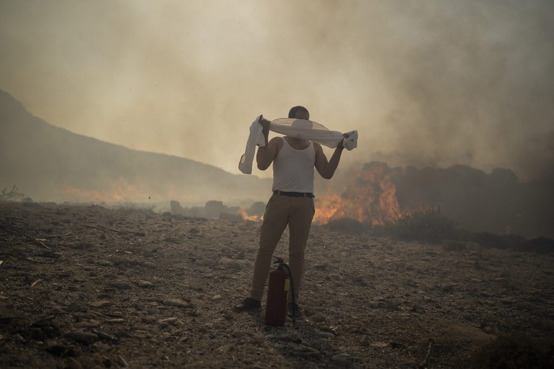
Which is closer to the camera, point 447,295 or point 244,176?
point 447,295

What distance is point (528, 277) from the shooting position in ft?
22.7

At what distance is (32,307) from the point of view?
3160 millimetres

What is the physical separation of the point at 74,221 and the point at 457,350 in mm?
7896

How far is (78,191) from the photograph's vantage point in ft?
120

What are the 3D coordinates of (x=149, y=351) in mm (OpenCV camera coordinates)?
(-1041, 1370, 2789)

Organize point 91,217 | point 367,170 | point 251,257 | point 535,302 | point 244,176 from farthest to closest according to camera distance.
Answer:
point 244,176 > point 367,170 > point 91,217 > point 251,257 > point 535,302

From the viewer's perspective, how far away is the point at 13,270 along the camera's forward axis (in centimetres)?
415

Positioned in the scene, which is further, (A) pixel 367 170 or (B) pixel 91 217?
(A) pixel 367 170

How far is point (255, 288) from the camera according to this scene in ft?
13.2

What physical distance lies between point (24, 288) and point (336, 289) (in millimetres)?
4167

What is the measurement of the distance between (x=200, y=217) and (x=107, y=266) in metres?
7.25

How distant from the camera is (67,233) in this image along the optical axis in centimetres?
659

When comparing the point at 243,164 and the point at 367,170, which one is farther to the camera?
the point at 367,170

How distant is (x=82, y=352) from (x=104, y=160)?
167 feet

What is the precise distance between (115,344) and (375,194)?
16.6 metres

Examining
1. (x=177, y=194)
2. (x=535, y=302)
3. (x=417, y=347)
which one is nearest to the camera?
(x=417, y=347)

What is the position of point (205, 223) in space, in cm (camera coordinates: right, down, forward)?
(-236, 129, 1130)

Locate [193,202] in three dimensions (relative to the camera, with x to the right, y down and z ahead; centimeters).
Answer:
(-1242, 265, 5072)

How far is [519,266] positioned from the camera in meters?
7.93

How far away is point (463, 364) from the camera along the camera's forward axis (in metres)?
3.15

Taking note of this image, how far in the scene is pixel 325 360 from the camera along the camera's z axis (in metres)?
3.11

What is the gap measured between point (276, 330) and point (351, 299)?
1908 millimetres
